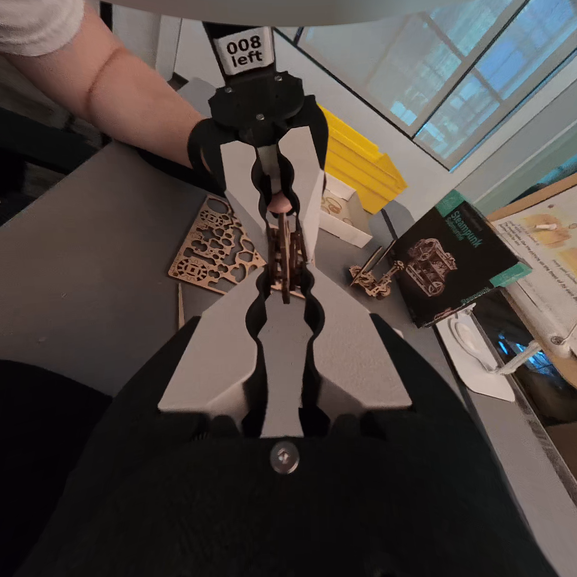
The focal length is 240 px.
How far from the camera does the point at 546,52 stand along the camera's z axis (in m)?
2.217

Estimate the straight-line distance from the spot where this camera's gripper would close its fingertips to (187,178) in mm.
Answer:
278

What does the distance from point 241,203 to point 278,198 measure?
0.279 ft

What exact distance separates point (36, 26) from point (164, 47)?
8.540ft

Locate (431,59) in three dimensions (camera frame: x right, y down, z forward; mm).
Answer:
(1330, -2119, 2244)

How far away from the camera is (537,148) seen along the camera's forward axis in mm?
2435

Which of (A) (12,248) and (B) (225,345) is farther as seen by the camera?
(A) (12,248)

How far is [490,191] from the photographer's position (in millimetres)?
2782

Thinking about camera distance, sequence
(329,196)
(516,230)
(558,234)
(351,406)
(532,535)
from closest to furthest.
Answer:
1. (351,406)
2. (532,535)
3. (558,234)
4. (516,230)
5. (329,196)

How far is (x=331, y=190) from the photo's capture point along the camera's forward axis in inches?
23.33

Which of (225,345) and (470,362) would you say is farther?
(470,362)

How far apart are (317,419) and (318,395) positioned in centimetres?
19.0

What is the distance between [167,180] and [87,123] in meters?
1.673

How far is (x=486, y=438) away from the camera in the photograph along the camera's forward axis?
0.349m

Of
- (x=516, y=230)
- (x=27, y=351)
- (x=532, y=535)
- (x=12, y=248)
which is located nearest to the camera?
(x=27, y=351)

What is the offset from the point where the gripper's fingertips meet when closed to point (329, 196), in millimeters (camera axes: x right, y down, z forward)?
(100, -204, 421)

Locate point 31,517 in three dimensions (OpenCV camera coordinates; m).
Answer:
(-0.121, 0.108, 0.114)

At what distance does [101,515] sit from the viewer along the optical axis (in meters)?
0.043

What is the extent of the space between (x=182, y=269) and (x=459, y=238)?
0.423 m

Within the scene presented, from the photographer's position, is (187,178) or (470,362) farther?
(470,362)

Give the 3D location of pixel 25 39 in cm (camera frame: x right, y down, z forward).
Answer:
(-24.8, -23.5, 22.8)

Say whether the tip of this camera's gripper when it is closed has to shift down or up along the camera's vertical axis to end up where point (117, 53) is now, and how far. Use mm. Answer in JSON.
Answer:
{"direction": "up", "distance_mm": 265}

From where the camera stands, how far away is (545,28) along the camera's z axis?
2.099 meters

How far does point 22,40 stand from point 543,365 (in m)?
3.690

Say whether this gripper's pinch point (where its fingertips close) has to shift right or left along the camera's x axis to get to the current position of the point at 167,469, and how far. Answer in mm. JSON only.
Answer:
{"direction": "left", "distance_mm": 23}

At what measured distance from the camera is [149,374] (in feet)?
0.237

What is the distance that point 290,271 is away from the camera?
0.408 ft
